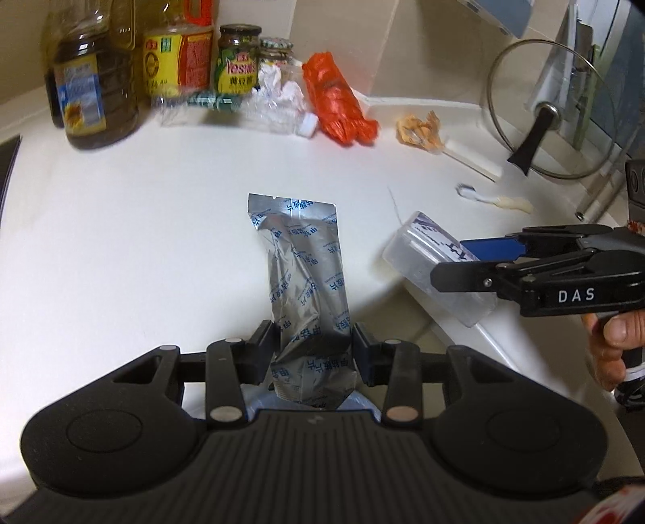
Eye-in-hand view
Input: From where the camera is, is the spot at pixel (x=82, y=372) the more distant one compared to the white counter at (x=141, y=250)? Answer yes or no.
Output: No.
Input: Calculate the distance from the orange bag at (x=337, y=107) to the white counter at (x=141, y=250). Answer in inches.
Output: 11.3 inches.
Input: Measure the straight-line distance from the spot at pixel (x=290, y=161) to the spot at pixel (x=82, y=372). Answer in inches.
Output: 11.7 inches.
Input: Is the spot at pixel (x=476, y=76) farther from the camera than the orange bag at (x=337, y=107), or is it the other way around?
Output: The spot at pixel (x=476, y=76).
